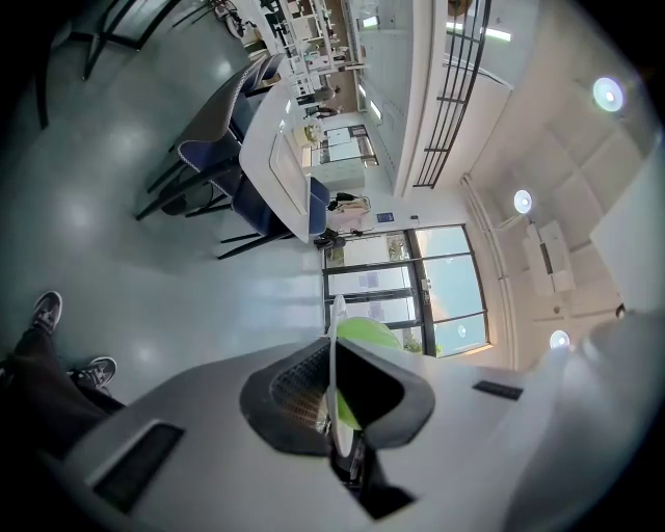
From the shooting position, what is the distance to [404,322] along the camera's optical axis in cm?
362.9

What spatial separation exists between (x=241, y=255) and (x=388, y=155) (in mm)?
5246

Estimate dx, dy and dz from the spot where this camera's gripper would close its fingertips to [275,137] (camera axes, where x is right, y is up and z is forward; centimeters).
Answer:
(-25.6, 61.3, 46.2)

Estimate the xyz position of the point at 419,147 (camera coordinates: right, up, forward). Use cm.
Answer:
(189.5, 250.6, 268.4)

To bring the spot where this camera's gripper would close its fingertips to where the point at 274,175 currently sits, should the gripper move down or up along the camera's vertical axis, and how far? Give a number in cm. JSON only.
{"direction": "up", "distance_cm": 41.7}

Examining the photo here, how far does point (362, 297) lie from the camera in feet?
13.027

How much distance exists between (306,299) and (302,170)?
7.788ft

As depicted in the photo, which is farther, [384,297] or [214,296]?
[384,297]

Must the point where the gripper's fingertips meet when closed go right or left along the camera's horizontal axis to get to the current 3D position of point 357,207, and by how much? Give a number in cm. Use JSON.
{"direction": "right", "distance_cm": 65.9}

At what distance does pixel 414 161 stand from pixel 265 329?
4367 mm

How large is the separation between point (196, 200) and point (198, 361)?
1032 millimetres

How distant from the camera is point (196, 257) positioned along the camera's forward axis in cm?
87.4

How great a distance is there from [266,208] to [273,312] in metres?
1.259

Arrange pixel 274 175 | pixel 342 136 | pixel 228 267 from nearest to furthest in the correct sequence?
pixel 274 175, pixel 228 267, pixel 342 136

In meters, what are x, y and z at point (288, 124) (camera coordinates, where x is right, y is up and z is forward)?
(-0.252, 0.812, 0.726)

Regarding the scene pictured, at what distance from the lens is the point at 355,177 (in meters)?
4.210

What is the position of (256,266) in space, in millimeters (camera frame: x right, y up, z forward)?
(-792, -39, 1563)

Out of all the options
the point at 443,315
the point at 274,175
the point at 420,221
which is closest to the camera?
the point at 274,175

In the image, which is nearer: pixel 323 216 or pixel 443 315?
pixel 323 216

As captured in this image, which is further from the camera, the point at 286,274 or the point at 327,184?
the point at 327,184

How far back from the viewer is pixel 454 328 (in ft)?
10.885

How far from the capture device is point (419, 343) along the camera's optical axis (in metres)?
3.426

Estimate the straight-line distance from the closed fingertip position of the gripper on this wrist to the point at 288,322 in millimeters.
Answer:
2200

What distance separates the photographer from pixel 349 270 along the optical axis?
4172 mm

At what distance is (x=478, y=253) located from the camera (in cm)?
351.1

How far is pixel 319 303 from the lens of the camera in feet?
12.043

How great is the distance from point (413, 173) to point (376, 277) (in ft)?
9.492
